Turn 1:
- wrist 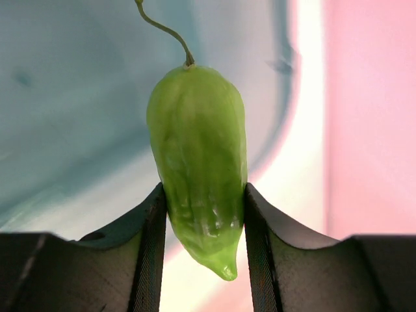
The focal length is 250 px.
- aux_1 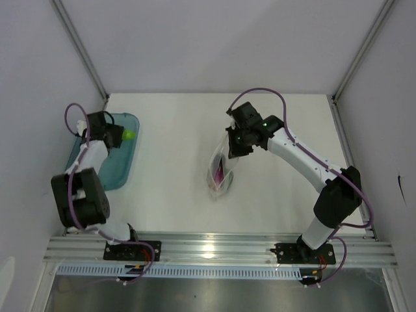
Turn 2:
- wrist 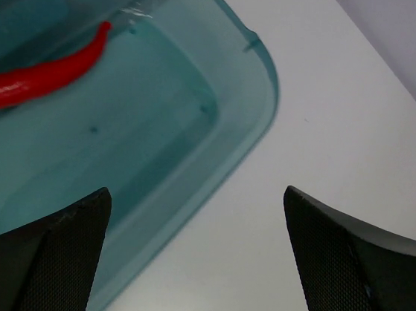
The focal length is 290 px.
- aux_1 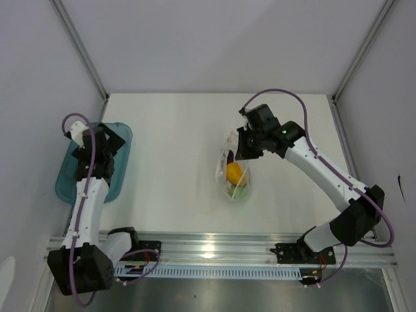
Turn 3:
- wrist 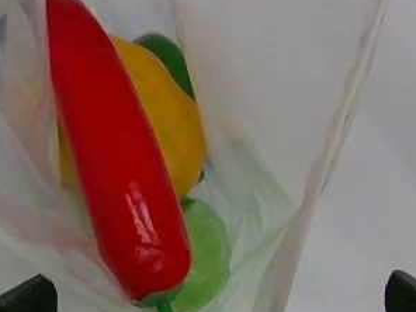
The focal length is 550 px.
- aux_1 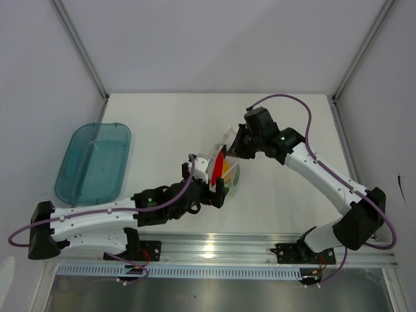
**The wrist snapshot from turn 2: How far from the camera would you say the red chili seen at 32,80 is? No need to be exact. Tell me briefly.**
Roughly 27 centimeters from the viewpoint.

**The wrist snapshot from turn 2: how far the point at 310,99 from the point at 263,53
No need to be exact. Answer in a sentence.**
They're about 10 centimeters apart.

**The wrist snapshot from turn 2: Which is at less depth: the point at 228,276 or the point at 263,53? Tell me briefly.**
The point at 228,276, I think.

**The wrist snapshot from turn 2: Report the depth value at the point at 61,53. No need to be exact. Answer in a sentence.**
I'd estimate 31 centimeters.

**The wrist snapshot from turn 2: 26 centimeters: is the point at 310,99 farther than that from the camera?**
Yes.

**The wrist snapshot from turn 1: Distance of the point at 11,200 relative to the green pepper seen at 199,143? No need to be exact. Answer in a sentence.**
That's roughly 16 centimeters.

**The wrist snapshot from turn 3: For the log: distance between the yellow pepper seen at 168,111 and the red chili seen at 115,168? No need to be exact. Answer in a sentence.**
They're about 6 centimeters apart.

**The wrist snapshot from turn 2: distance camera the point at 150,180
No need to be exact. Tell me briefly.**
Estimated at 32 centimeters.

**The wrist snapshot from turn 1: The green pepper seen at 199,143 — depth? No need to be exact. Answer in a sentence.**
The camera is 11 centimeters from the green pepper seen at 199,143.

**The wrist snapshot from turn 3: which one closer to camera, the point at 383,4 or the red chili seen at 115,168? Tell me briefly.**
the red chili seen at 115,168

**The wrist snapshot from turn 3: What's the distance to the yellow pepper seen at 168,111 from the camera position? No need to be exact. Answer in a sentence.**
I'd estimate 23 centimeters.

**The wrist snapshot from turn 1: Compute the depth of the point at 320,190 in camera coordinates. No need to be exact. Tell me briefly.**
Maybe 53 centimeters.

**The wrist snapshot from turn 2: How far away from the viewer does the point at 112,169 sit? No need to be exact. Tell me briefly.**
Somewhere near 31 centimeters.

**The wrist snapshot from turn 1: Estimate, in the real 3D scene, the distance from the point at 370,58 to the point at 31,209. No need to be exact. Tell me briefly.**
About 44 centimeters.

